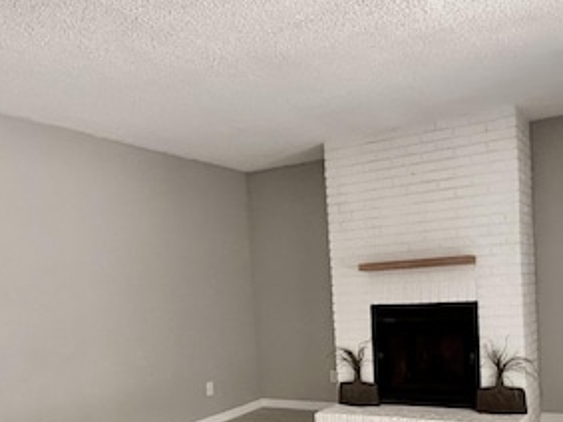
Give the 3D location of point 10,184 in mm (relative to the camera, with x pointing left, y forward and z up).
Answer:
(1708, 3837, 118)

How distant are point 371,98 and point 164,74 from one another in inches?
50.2

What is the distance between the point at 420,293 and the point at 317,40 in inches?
85.3

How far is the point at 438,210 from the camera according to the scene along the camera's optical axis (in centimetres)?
402

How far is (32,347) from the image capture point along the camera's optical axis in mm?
3722

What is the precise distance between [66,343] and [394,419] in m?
2.43

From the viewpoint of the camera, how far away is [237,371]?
518cm

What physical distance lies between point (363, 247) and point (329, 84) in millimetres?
1543

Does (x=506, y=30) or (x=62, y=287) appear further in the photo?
(x=62, y=287)

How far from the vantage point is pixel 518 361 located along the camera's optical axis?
139 inches

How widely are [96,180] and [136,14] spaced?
2.04m

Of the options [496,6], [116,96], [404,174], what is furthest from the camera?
[404,174]

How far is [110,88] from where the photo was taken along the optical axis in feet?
11.3

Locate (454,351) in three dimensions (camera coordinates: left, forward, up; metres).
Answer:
(-1.38, 3.84, -1.11)

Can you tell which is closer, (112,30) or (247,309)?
(112,30)

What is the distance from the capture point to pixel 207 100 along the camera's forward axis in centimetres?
363

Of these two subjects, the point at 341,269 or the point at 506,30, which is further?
the point at 341,269

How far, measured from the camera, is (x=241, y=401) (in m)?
5.16

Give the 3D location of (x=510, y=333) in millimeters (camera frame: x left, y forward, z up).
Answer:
(-1734, 3614, -921)

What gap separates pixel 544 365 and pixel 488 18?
9.14 feet

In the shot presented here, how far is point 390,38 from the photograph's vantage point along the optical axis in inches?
107

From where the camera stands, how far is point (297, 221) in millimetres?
5363

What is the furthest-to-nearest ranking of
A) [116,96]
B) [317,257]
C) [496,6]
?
[317,257], [116,96], [496,6]
